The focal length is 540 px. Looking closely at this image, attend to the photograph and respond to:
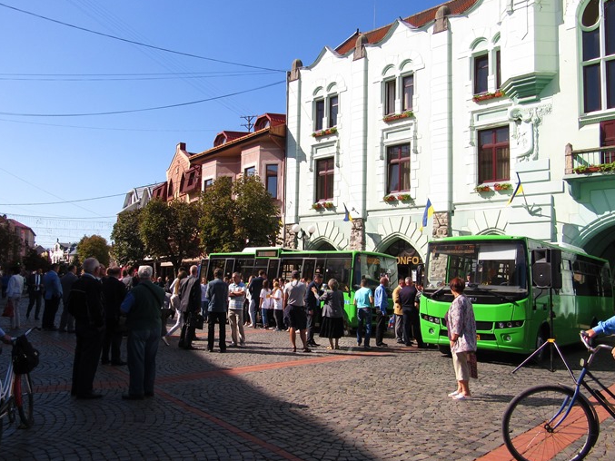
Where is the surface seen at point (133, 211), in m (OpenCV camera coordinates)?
(-13.48, -1.45, 41.69)

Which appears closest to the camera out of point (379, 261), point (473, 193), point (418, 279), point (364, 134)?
point (418, 279)

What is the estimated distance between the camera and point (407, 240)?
80.9ft

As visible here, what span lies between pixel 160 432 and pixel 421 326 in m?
7.77

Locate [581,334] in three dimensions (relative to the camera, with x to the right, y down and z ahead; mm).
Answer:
(2497, 948, 4965)

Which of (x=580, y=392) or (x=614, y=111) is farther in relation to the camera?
(x=614, y=111)

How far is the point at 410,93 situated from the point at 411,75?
0.79 m

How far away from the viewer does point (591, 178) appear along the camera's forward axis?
1845 cm

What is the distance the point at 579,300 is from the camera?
1460cm

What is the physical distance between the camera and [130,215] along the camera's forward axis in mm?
41061

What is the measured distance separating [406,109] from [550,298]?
16211mm

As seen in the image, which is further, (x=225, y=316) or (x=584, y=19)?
(x=584, y=19)

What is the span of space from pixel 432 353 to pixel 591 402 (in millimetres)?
7930

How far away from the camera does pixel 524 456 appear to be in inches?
196

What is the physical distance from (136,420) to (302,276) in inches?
522

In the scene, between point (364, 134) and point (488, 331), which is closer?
point (488, 331)

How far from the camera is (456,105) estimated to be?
78.0ft

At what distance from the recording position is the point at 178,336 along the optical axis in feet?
51.8

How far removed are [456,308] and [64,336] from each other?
11299 millimetres

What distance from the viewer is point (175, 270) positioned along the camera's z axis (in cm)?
3842

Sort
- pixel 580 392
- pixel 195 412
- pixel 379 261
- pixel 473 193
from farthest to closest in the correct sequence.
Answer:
pixel 473 193 > pixel 379 261 > pixel 195 412 > pixel 580 392

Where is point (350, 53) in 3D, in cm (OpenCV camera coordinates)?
(222, -922, 2837)

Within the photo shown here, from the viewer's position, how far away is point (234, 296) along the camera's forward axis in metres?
13.5
